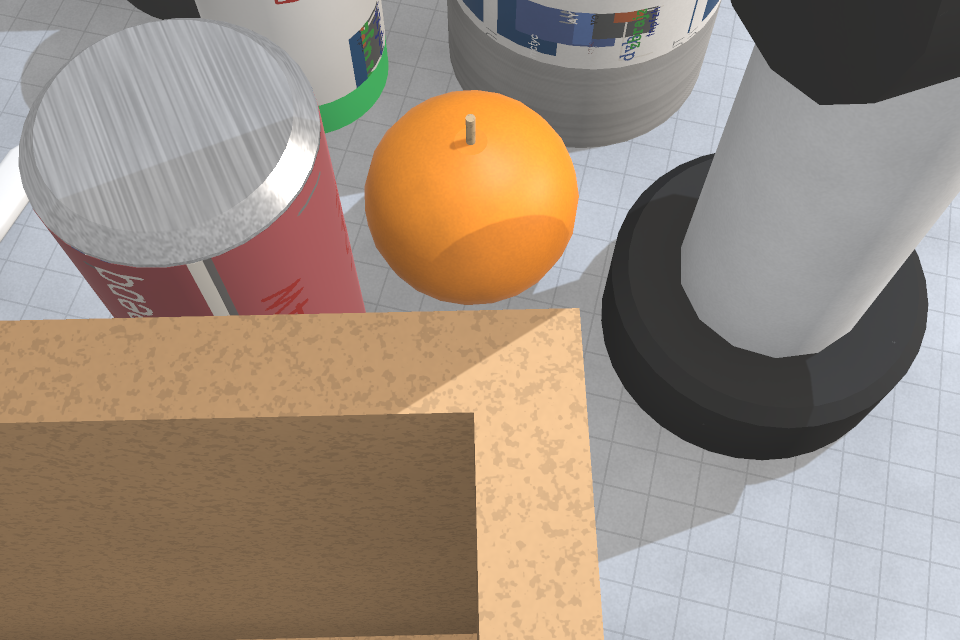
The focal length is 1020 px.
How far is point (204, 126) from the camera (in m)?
0.177
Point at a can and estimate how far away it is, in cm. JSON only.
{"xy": [190, 175], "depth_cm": 17.3}
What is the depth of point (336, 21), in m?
0.298
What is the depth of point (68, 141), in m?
0.176
